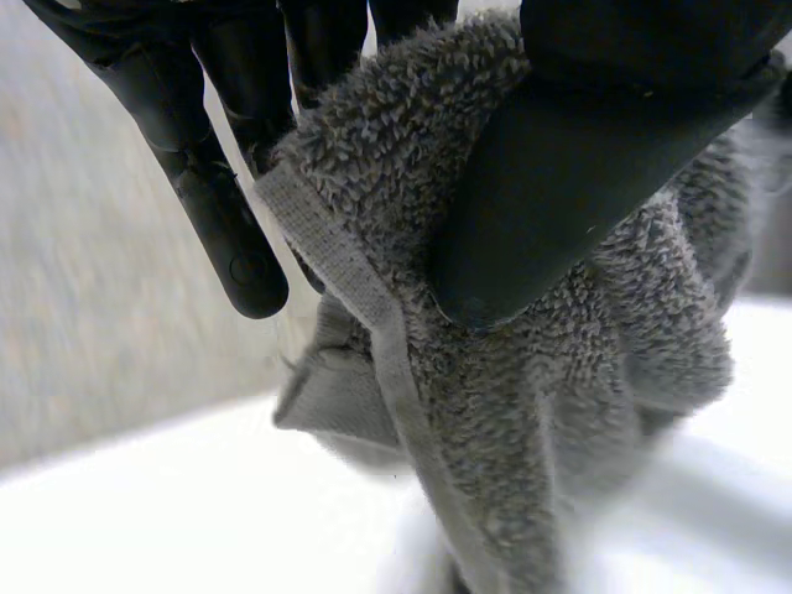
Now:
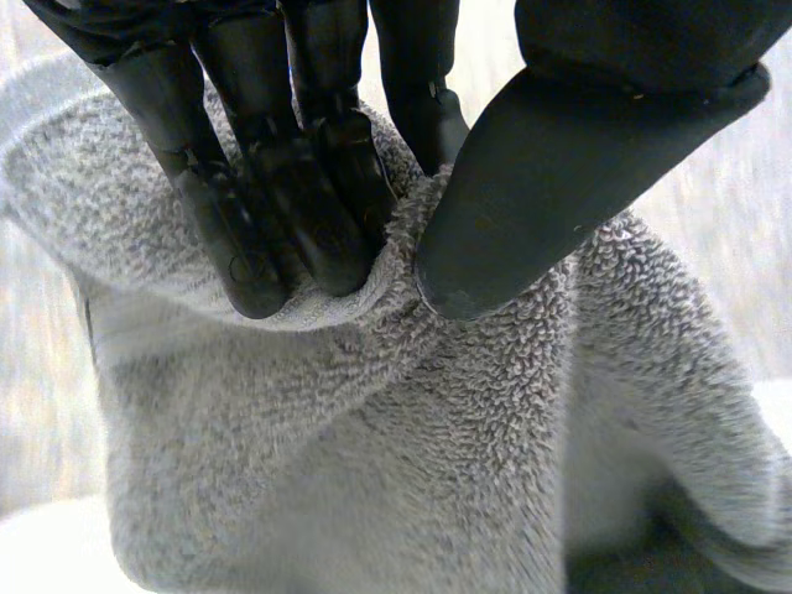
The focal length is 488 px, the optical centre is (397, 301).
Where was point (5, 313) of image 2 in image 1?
out of view
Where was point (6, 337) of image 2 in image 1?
out of view
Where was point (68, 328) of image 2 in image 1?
out of view
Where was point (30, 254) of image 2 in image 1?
out of view
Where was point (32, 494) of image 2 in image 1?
out of view
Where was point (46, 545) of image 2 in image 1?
out of view
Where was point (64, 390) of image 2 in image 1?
out of view
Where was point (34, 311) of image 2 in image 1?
out of view
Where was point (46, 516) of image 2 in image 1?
out of view
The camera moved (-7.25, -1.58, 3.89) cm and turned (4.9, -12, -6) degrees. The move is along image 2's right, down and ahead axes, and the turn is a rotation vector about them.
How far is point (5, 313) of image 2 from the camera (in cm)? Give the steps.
Match in image 1: out of view, so can't triangulate
Depth by eye ≈ 57.3 cm
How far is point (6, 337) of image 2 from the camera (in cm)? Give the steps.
Match in image 1: out of view, so can't triangulate
Depth by eye ≈ 57.4 cm
